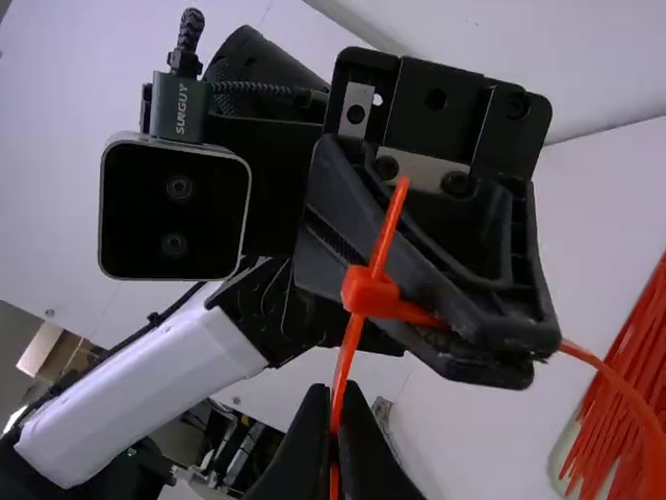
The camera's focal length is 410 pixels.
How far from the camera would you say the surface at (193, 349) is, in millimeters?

About 240 mm.

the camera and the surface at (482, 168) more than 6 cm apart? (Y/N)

Y.

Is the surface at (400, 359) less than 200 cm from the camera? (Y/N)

Y.

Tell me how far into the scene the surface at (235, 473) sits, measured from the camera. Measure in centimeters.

About 160 cm.

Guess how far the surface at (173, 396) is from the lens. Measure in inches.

About 10 in.

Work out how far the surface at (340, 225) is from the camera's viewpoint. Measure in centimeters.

About 10 cm.

